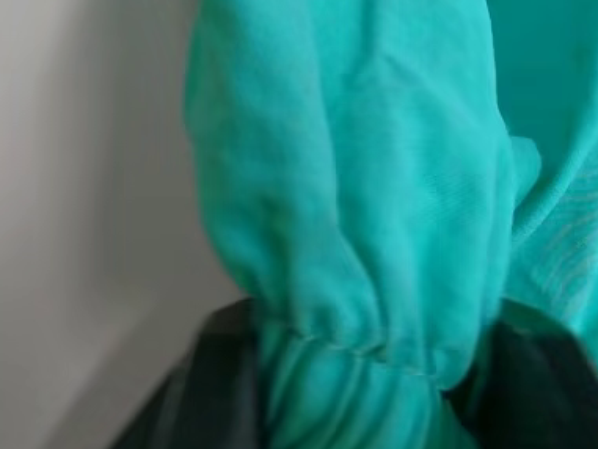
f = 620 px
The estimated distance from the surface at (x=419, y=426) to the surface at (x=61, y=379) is 2.1 in.
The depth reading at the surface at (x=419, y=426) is 2.9 in.
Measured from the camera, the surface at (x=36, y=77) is 4.2 in away.
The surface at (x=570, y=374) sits 2.7 in from the camera.
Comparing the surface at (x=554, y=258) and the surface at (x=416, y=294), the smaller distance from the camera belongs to the surface at (x=416, y=294).
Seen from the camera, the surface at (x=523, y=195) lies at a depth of 4.1 in.
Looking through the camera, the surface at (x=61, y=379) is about 3.7 in away.
